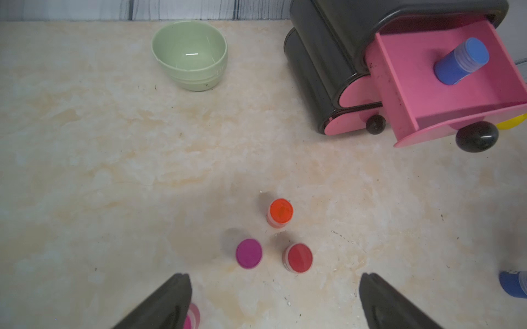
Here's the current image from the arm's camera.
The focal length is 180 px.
* **axial distance tip to the orange-red can at [281, 212] (centimetres):** 12.5
* **axial distance tip to the magenta can at [248, 253] (centimetres):** 8.8
* **axial distance tip to the red can at [297, 257] (centimetres):** 8.8
* **hand lateral shift for the orange-red can at [281, 212] (centimetres; count right as positive):** 1.6
* **lateral gap to the red can at [297, 257] (centimetres; positive means right):** 3.4
* **the magenta can at [248, 253] lateral offset (centimetres; count right as positive):** -2.3
